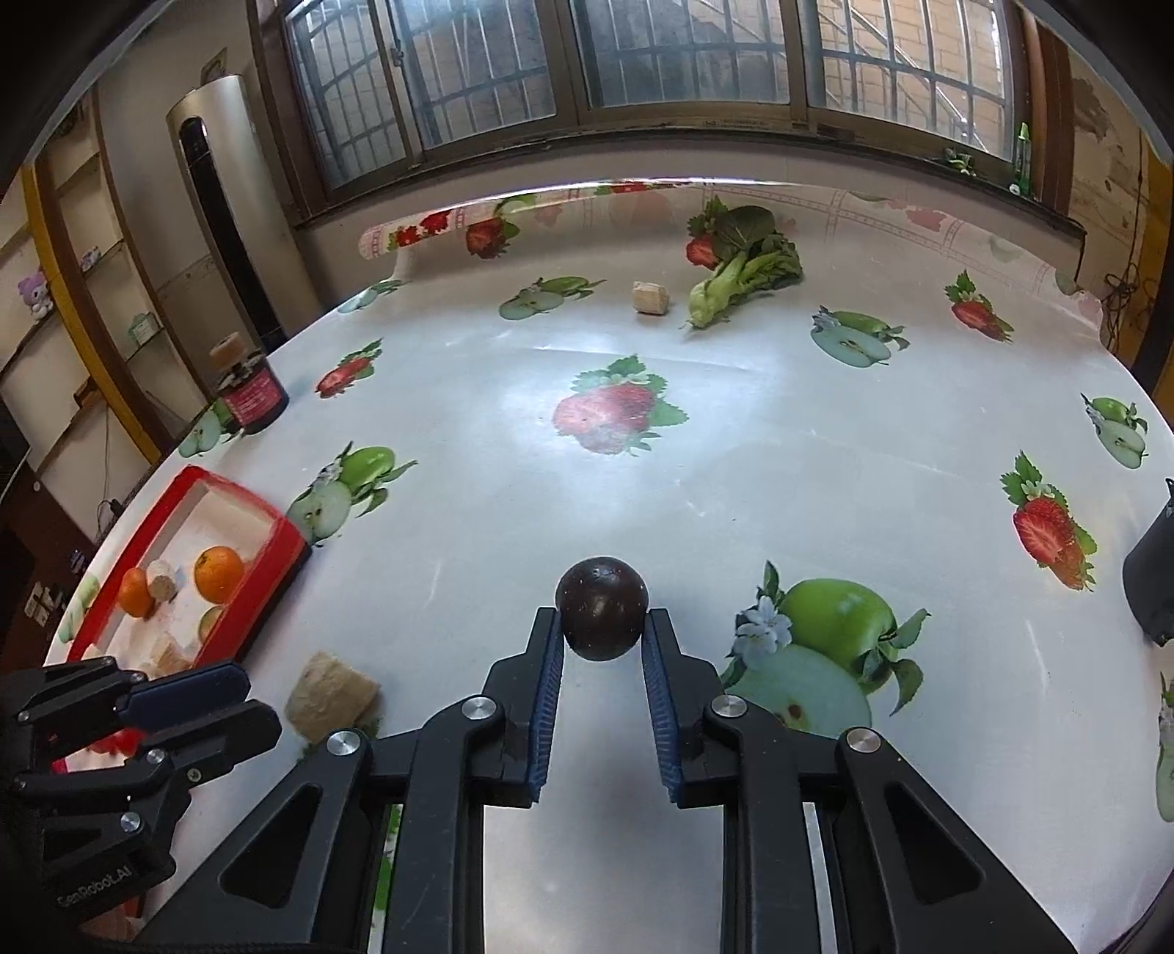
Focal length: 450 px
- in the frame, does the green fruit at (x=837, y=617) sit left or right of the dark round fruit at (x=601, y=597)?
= right
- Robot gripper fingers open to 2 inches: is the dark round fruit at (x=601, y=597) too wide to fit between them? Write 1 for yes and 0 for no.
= 0
